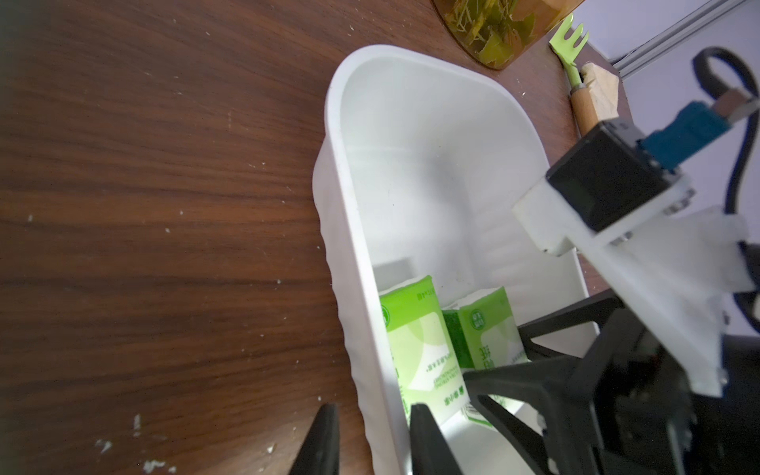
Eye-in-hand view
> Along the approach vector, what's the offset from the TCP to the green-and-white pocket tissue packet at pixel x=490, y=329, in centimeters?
6.9
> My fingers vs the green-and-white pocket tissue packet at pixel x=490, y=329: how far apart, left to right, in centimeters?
right by 6.9
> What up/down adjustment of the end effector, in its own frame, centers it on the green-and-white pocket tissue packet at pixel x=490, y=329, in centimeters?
down by 2.6
